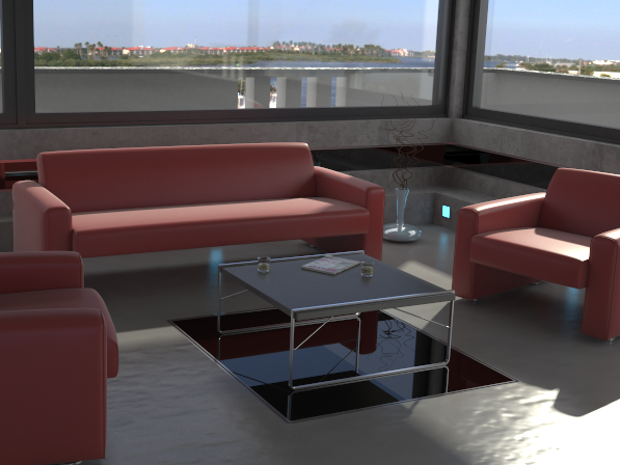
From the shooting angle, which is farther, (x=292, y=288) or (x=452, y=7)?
(x=452, y=7)

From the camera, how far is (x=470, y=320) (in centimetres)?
607

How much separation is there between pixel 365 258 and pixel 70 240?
1.90 m

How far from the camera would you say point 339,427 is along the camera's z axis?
14.4 feet

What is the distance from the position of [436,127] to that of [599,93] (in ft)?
5.79

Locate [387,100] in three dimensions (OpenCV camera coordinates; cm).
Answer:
(75, -128, 896)

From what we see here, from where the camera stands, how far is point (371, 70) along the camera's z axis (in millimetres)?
8791

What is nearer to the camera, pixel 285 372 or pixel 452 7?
pixel 285 372

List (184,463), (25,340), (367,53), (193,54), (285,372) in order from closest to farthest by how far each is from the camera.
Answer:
(25,340) < (184,463) < (285,372) < (193,54) < (367,53)

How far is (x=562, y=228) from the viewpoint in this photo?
6608 millimetres

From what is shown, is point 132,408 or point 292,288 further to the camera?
point 292,288

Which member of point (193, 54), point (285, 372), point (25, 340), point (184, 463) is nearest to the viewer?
point (25, 340)

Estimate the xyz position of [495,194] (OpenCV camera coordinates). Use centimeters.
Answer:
(173, -36, 873)

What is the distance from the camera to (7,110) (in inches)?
282

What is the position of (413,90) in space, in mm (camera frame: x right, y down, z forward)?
(1012, -1389, 9081)

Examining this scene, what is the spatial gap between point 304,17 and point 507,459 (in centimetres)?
518

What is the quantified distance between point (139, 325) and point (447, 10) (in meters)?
4.93

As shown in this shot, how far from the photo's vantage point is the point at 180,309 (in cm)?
599

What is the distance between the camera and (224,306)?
6102 millimetres

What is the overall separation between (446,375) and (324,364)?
0.66 m

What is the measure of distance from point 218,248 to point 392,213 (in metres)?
1.89

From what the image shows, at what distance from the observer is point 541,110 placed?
27.5 feet

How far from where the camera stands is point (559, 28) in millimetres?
8128
